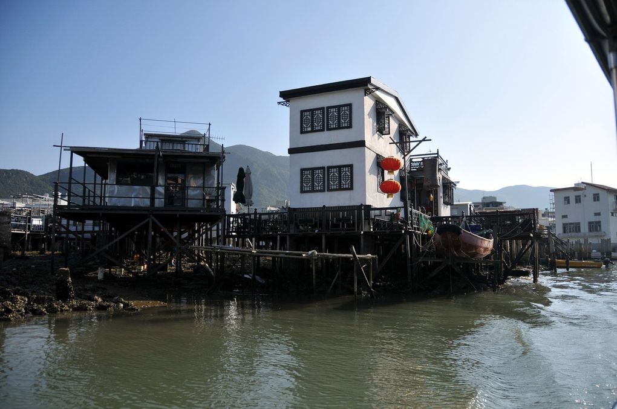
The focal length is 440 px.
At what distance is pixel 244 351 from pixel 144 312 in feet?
20.0

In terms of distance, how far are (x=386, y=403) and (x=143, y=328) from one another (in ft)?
25.5

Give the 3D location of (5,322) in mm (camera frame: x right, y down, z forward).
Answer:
(-8614, 3349, 12625)

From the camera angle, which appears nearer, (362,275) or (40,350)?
(40,350)

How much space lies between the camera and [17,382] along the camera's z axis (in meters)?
8.02

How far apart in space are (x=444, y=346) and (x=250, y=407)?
5946 mm

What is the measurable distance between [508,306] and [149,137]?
92.9 ft

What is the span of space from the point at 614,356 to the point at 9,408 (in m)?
12.5

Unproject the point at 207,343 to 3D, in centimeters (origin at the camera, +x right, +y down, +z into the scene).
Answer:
(-249, 344, 1101)

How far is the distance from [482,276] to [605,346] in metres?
11.9

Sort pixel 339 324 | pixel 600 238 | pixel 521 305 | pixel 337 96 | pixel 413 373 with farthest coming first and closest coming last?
pixel 600 238
pixel 337 96
pixel 521 305
pixel 339 324
pixel 413 373

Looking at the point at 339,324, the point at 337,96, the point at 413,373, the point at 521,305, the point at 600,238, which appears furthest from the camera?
the point at 600,238

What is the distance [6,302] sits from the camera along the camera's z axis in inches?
531

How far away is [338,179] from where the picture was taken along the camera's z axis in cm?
2378

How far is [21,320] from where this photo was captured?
42.5ft

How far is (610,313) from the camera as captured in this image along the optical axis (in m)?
16.8

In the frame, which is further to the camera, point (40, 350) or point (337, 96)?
point (337, 96)

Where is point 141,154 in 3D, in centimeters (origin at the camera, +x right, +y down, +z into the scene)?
(-776, -230, 2062)

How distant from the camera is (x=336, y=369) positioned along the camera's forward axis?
29.9 feet

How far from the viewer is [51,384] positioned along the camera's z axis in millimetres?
7984

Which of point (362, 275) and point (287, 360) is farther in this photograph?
point (362, 275)

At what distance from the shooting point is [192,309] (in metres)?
15.9

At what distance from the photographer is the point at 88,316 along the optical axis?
45.5 ft
